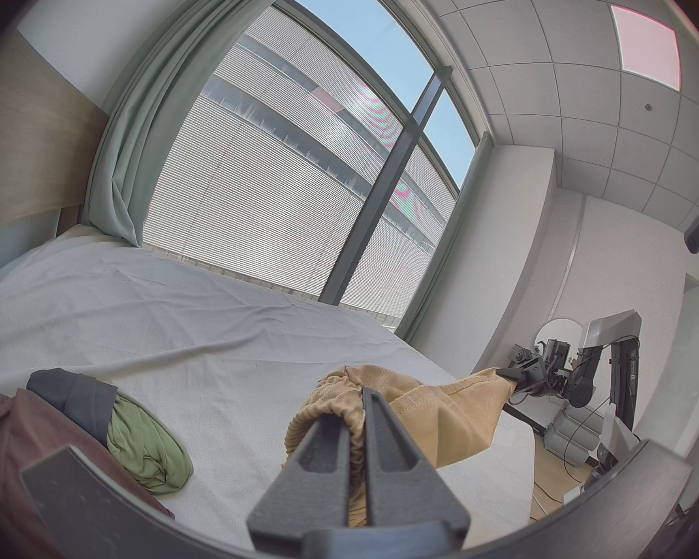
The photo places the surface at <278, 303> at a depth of 1.0 metres.
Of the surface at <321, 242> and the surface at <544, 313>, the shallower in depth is the surface at <321, 242>.
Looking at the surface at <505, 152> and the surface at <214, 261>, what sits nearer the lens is the surface at <214, 261>.
